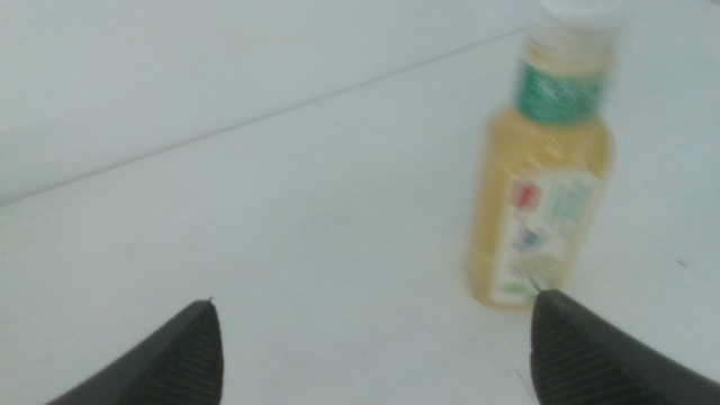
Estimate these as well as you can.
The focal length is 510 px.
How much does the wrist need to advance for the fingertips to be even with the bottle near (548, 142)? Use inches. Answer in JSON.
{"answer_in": 5.4}
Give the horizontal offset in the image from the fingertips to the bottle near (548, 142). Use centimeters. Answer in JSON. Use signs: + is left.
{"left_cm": -8.6}
